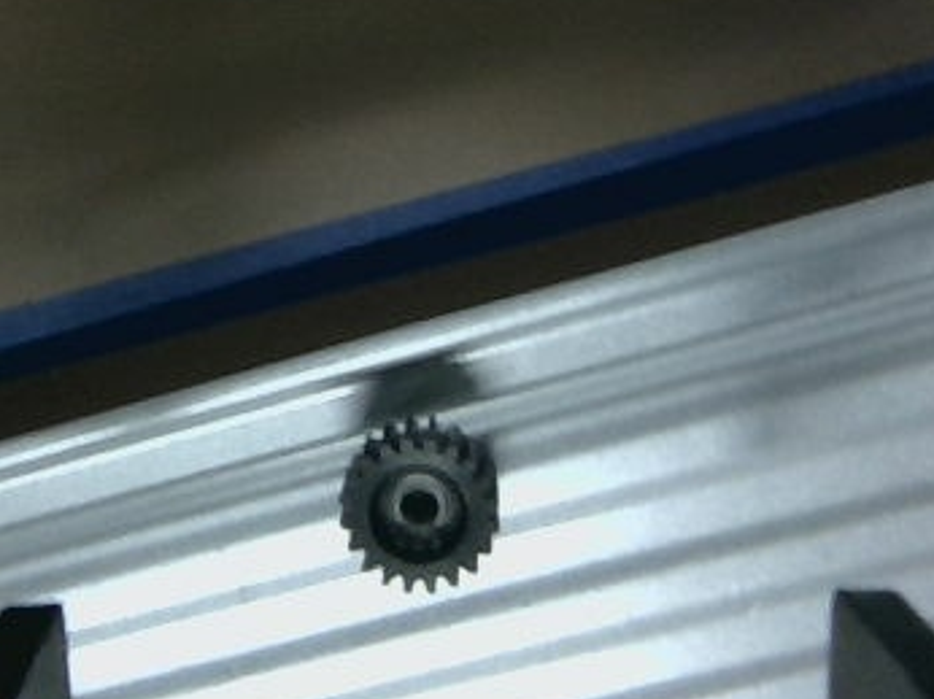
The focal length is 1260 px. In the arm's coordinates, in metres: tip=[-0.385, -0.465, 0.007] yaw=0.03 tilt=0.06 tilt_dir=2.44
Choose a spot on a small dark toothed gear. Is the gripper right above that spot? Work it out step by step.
Small dark toothed gear: at (419, 503)
Spot straight below the gripper: (439, 607)
Offset right in the picture ≈ -0.002 m
Offset up in the picture ≈ 0.012 m
Picture right, in the arm's axes = (cos(yaw), sin(yaw)) = (cos(0.03), sin(0.03)) = (1.000, 0.030)
Picture up, in the arm's axes = (-sin(yaw), cos(yaw)) = (-0.030, 1.000)
Move = offset right × picture right + offset up × picture up = -0.002 × (1.000, 0.030) + 0.012 × (-0.030, 1.000) = (-0.002, 0.012) m
Goal = tip + move = (-0.385, -0.465) + (-0.002, 0.012) = (-0.387, -0.453) m
Length of the move = √((-0.002)² + 0.012²) = 0.012 m
Lined up (within 0.02 m)? 0.012 < 0.02, so yes
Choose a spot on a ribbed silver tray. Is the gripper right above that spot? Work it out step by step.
Ribbed silver tray: at (911, 395)
Spot straight below the gripper: (439, 607)
Offset right in the picture ≈ 0.066 m
Offset up in the picture ≈ 0.024 m
Picture right, in the arm's axes = (cos(yaw), sin(yaw)) = (cos(0.03), sin(0.03)) = (1.000, 0.030)
Picture up, in the arm's axes = (-sin(yaw), cos(yaw)) = (-0.030, 1.000)
Move = offset right × picture right + offset up × picture up = 0.066 × (1.000, 0.030) + 0.024 × (-0.030, 1.000) = (0.065, 0.026) m
Goal = tip + move = (-0.385, -0.465) + (0.065, 0.026) = (-0.320, -0.439) m
Length of the move = √(0.065² + 0.026²) = 0.070 m
Lined up (within 0.02 m)? 0.070 ≥ 0.02, so no
